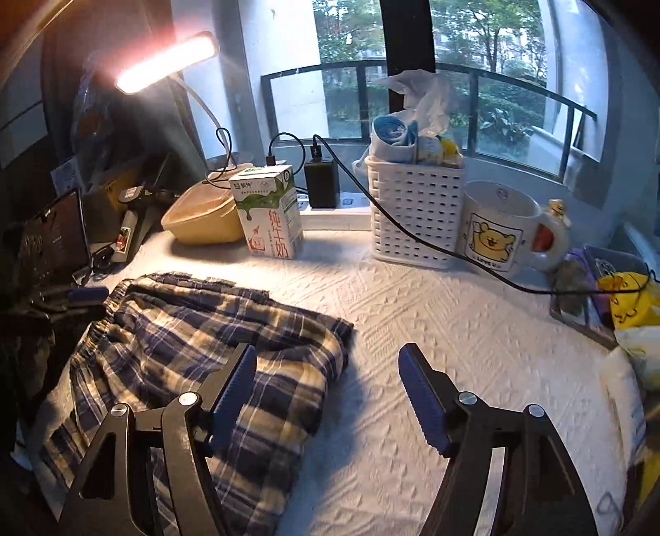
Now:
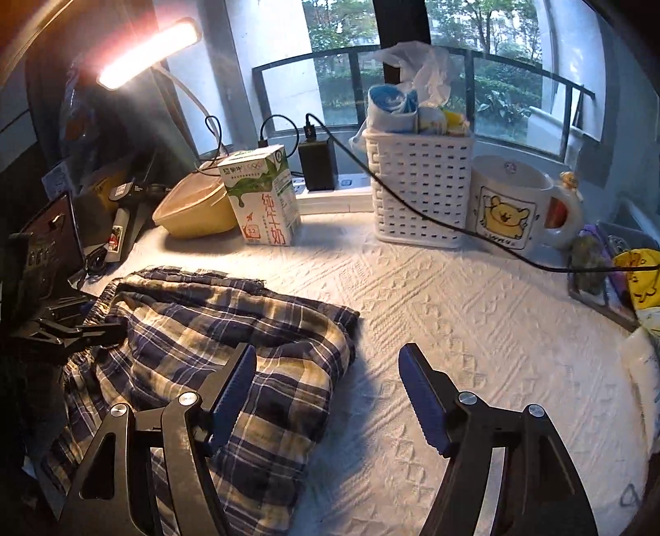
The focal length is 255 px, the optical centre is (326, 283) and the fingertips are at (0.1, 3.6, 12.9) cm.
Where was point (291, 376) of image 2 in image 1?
[292, 376]
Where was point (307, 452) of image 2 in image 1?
[303, 443]
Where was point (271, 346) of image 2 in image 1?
[274, 350]
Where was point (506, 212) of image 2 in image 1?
[493, 238]
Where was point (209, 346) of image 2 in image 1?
[218, 347]
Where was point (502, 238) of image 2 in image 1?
[488, 261]
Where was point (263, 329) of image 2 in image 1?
[267, 335]
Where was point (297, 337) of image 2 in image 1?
[297, 343]
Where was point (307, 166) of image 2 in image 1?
[311, 185]
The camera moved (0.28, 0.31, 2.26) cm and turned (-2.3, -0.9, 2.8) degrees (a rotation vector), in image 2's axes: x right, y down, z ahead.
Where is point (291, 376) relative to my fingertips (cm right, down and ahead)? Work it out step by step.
Match in image 1: (292, 376)
Lens distortion: small
Corrected for the turn = (292, 376) rotated by (2.3, 0.9, -2.8) degrees = (301, 366)
Shift in x = 301 - 291 = 10 px
Pixels from centre = 301 - 326 = -25 px
Depth = (focal length * move right - pixels from centre * move ahead) / shift = (255 * 0.28 - (-25) * 2.26) / 10 = (71.4 - (-56.5)) / 10 = 127.9 / 10 = 12.8 cm
Right of the camera: about -1.9 cm
Down from the camera: about 5.0 cm
From the fingertips = (right, down, depth) - fingertips = (-1.9, 5.0, 12.8) - (0.1, 3.6, 12.9) = (-2.0, 1.4, -0.1) cm
If I closed now, would that point be between the fingertips? maybe
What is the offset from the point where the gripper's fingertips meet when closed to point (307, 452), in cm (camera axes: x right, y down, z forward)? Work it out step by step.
Match in image 1: (303, 443)
Lens distortion: large, but it has little effect on this depth
Corrected for the turn = (303, 443) rotated by (2.3, 0.9, -2.8) degrees = (315, 430)
Shift in y = 430 - 452 = -22 px
Pixels from centre = 430 - 283 = 147 px
Depth = (focal length * move down - pixels from centre * move ahead) / shift = (255 * 0.31 - 147 * 2.26) / (-22) = (79.05 - 332.22) / (-22) = -253.17 / (-22) = 11.5 cm
Right of the camera: about -1.0 cm
Down from the camera: about 9.1 cm
From the fingertips = (right, down, depth) - fingertips = (-1.0, 9.1, 11.5) - (0.1, 3.6, 12.9) = (-1.1, 5.5, -1.4) cm
If I closed now, would that point be between the fingertips? no
